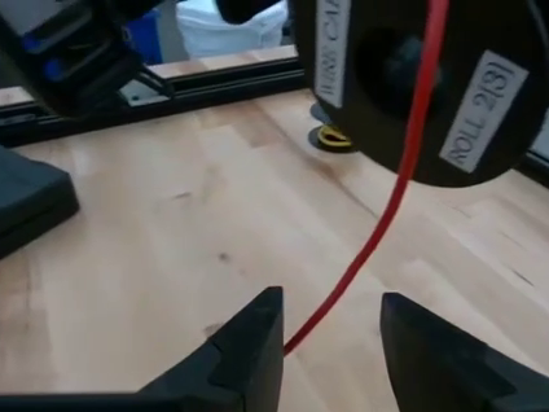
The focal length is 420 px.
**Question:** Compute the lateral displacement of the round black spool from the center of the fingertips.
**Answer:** 35 mm right

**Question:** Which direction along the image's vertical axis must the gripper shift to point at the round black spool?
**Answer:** up

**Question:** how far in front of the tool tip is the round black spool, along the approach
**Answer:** 10 mm

